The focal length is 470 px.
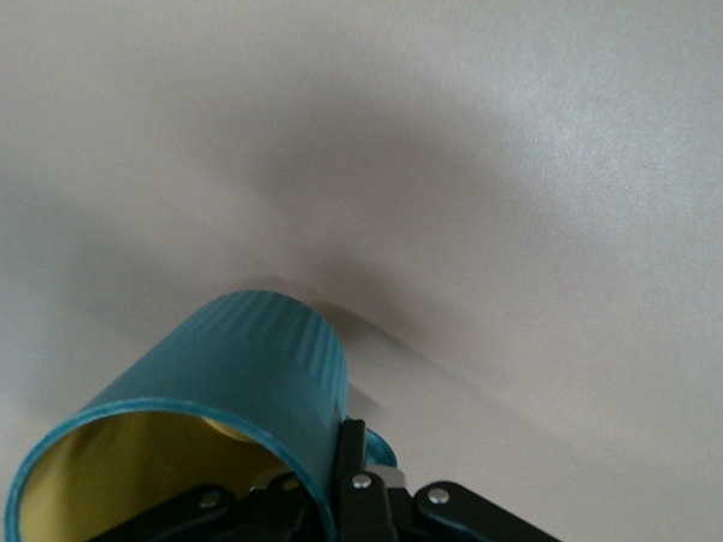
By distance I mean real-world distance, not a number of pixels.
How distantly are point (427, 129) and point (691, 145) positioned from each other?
0.320 feet

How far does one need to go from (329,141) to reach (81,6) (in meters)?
0.121

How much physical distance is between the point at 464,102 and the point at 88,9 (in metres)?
0.164

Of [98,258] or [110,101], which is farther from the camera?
[98,258]

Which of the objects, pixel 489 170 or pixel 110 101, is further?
pixel 110 101

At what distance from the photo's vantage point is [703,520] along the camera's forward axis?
0.696 feet

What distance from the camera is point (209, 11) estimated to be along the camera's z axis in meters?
0.190

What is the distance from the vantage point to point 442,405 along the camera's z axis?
0.726ft

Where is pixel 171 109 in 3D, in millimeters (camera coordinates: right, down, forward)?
(-83, -71, 205)

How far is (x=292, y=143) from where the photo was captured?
0.199 m

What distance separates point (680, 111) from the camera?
0.167 metres

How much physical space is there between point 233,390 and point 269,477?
0.027 metres

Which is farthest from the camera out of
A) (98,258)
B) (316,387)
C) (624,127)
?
(98,258)

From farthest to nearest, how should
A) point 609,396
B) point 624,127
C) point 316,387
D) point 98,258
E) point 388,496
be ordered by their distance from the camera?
point 98,258 → point 609,396 → point 624,127 → point 316,387 → point 388,496

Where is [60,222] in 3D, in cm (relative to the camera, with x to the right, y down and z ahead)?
(-15.0, -2.4, 23.4)

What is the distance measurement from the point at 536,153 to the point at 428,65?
54 mm

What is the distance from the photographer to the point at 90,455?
0.496 ft

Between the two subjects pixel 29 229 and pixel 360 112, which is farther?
pixel 29 229

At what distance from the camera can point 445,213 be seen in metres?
0.195

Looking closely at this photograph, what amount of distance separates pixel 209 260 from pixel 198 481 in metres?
0.097

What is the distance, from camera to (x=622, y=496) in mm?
217

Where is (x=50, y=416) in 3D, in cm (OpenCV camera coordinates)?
(-18.4, 8.6, 27.5)

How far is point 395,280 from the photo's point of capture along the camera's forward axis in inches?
8.18
